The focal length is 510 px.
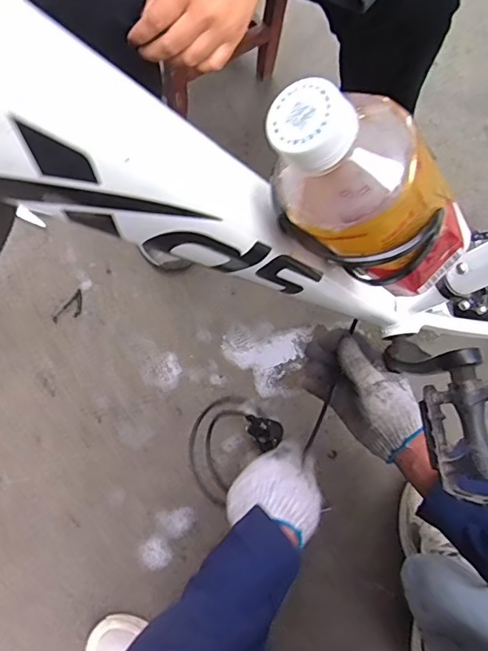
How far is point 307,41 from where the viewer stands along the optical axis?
1028 millimetres

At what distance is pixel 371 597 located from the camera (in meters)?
0.719

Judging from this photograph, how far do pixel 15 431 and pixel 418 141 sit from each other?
0.750 meters

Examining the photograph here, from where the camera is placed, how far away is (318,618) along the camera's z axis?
2.336 ft

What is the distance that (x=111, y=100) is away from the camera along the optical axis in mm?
181

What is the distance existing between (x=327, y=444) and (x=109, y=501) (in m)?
0.343

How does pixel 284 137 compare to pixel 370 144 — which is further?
pixel 370 144

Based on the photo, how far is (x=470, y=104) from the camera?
104.0cm

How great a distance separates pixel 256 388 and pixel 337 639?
0.373 meters

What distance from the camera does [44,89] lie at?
0.153m

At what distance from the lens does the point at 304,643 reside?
704 mm

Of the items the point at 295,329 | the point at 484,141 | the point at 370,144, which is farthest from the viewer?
the point at 484,141

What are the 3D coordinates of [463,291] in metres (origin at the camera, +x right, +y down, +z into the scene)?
(0.199, -0.031, 0.462)

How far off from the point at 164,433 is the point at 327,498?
26.9cm

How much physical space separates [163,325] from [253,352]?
158 millimetres

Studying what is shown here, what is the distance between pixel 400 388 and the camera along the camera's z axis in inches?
21.51

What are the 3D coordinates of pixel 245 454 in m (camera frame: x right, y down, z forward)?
(0.003, 0.199, 0.784)

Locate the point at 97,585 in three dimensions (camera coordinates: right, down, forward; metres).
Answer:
(-0.207, 0.367, 0.718)

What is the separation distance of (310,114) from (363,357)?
402 mm

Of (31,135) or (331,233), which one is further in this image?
(331,233)

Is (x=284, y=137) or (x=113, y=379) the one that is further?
(x=113, y=379)

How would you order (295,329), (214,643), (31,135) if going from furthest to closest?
(295,329) → (214,643) → (31,135)

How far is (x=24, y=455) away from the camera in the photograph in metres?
0.775
